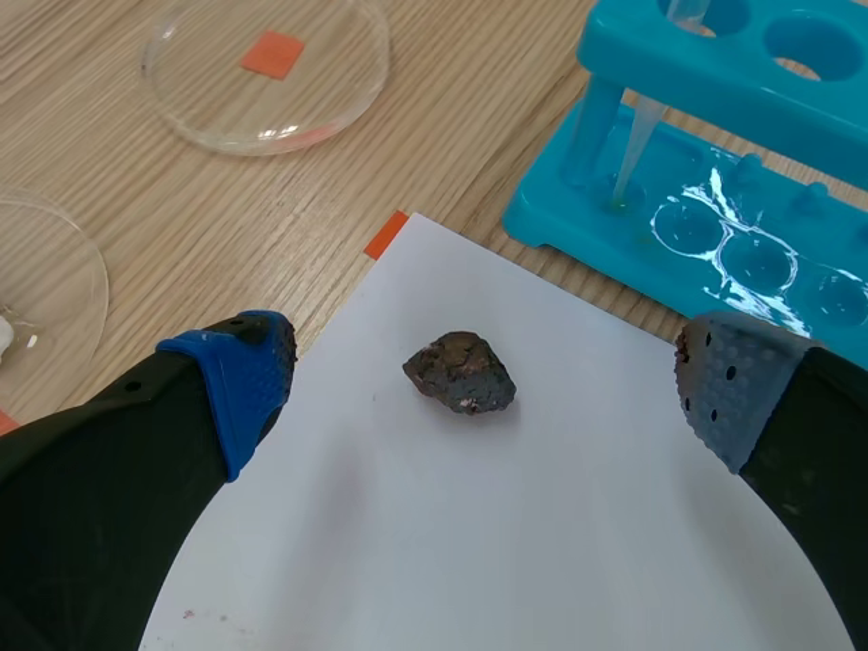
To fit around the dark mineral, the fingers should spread 18 mm.
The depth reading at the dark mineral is 129 mm.
